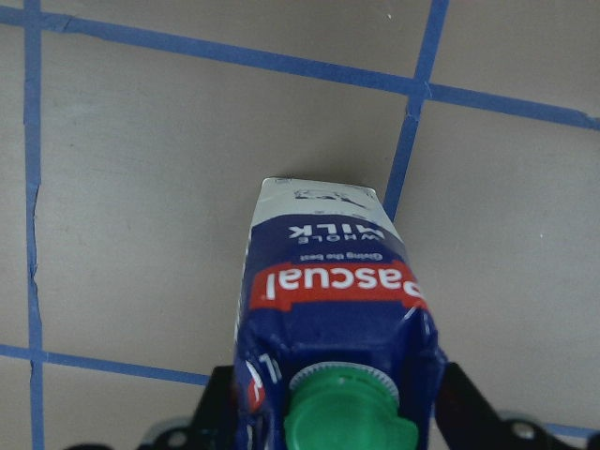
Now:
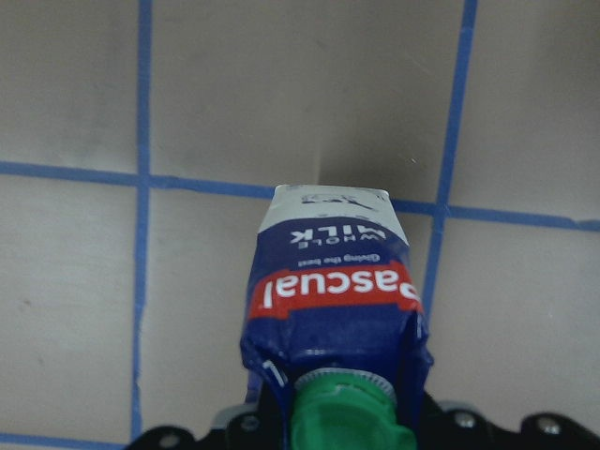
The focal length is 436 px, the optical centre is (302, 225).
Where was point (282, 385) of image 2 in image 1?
moved
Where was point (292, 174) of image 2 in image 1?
[227, 23]
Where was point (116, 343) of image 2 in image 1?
[7, 232]
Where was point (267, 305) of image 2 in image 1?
moved
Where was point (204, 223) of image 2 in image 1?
[113, 83]
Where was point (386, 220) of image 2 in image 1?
moved
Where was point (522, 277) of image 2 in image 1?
[513, 185]
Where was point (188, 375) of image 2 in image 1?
[97, 277]
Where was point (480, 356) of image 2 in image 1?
[450, 280]
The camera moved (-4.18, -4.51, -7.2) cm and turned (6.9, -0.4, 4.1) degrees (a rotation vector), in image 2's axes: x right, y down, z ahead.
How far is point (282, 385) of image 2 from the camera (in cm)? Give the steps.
Match in image 1: it moved, so can't triangulate
Depth ≈ 12.8 cm
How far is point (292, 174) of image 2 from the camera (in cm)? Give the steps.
Match in image 1: (227, 23)
Lens distortion: small
Corrected for the turn = (227, 23) rotated by (-6.9, 0.4, -4.1) degrees = (222, 89)
Disparity in y = 89 - 174 = -85 px
Pixels from centre = 89 - 225 = -136 px
Depth = (focal length * move down - pixels from centre * move ahead) / disparity = (436 * (-4.51) - (-136) * (-7.2)) / (-85) = (-1966.36 - 979.2) / (-85) = -2945.56 / (-85) = 34.7 cm
